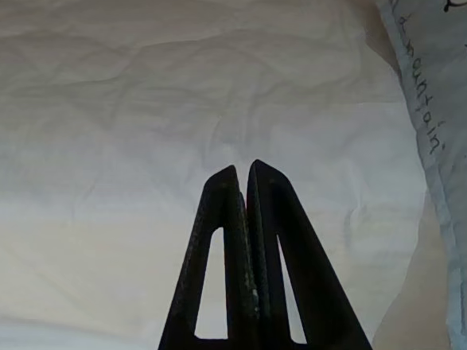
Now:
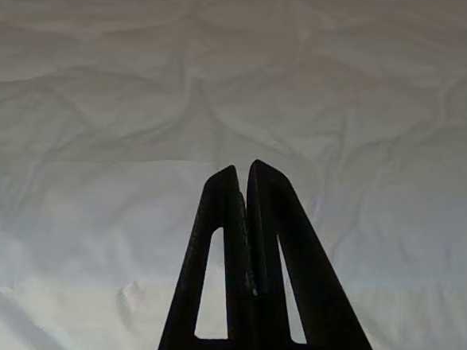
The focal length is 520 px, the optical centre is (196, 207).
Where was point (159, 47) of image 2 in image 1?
[311, 13]
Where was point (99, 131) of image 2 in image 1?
[294, 81]
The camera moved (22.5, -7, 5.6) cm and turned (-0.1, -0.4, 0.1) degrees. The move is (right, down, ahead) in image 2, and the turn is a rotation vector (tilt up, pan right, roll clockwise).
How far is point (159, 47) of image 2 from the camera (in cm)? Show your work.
Same point in image 1: (311, 13)
Lens distortion: small
Without the rotation = (311, 13) rotated by (0.1, 0.4, -0.1) degrees = (315, 11)
Disparity in x = 315 − 159 = 156 px
Pixels from centre = 315 − 196 = 119 px
Depth = (focal length × move right − pixels from centre × move ahead) ÷ disparity = (520 × 22.5 − 119 × 5.6) ÷ 156 = (11700 − 666.4) ÷ 156 = 11033.6 ÷ 156 = 70.7 cm
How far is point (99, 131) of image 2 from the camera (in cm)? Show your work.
Same point in image 1: (294, 81)
Lens distortion: small
Without the rotation = (294, 81) rotated by (0.1, 0.4, -0.1) degrees = (298, 80)
Disparity in x = 298 − 99 = 199 px
Pixels from centre = 298 − 196 = 102 px
Depth = (focal length × move right − pixels from centre × move ahead) ÷ disparity = (520 × 22.5 − 102 × 5.6) ÷ 199 = (11700 − 571.2) ÷ 199 = 11128.8 ÷ 199 = 55.9 cm
